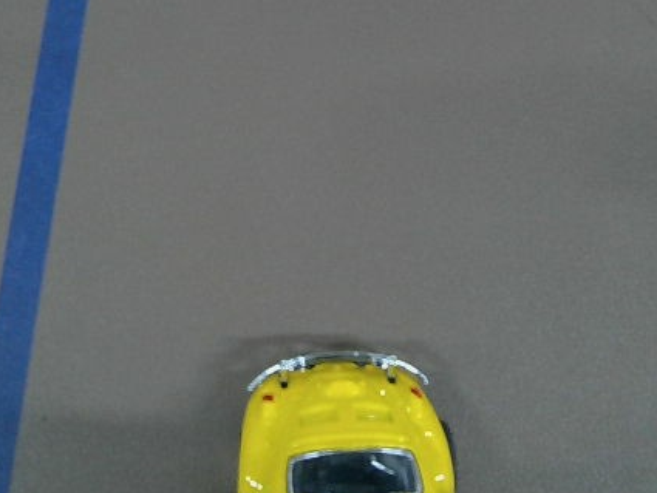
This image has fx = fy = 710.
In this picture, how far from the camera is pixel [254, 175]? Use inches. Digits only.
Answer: 7.3
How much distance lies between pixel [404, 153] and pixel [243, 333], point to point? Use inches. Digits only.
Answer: 2.5
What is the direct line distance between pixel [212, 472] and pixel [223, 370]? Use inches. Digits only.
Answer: 1.0
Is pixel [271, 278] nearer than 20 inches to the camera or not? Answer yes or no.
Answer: yes
